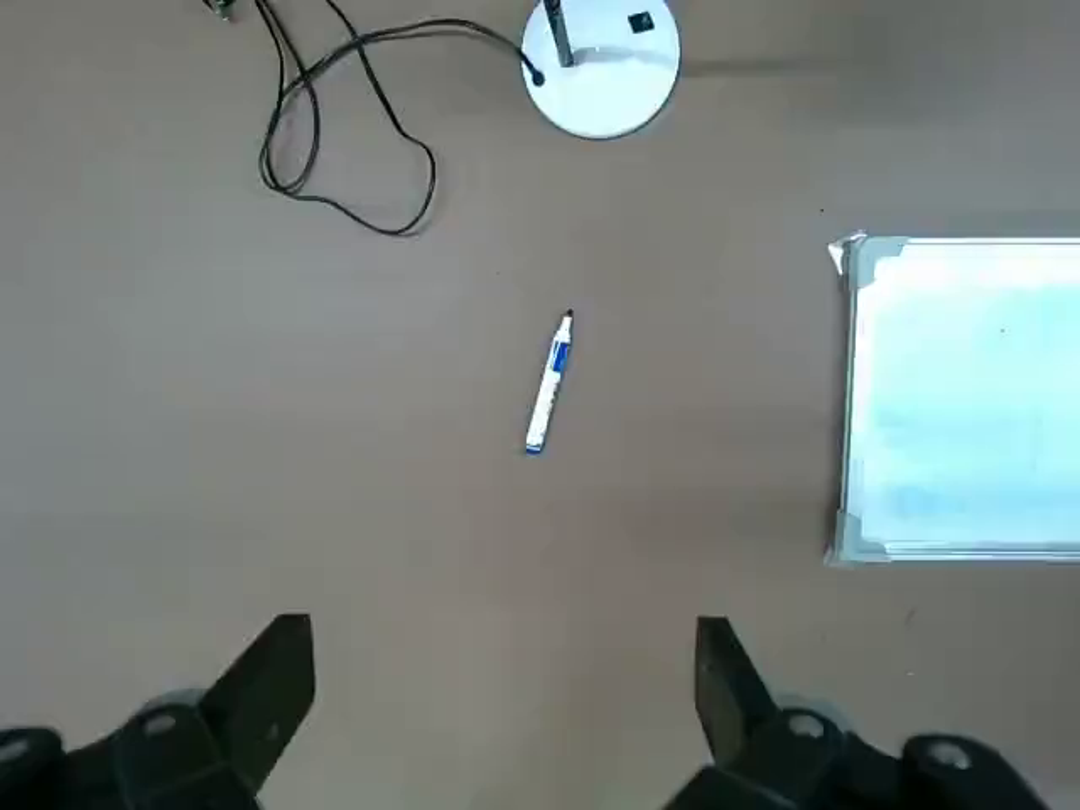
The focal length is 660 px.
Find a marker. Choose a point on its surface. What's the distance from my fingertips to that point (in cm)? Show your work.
Where the fingertips would meet: at (508, 626), depth: about 15.6 cm
Marker: at (547, 383), depth: about 60.4 cm
Ahead = object depth - fingertip depth = 60.4 - 15.6 = 44.8 cm
Right of the fingertips: about 1.3 cm
Down from the fingertips: about -7.9 cm
Straight-line distance = sqrt(ahead^2 + right^2 + down^2) = sqrt(44.8^2 + 1.3^2 + (-7.9)^2) = 45.5 cm
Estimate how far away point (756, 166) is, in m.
0.58
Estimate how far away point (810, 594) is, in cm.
62.3
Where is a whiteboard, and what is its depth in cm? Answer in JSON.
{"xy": [962, 397], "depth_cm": 59.1}
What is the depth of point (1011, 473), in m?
0.60
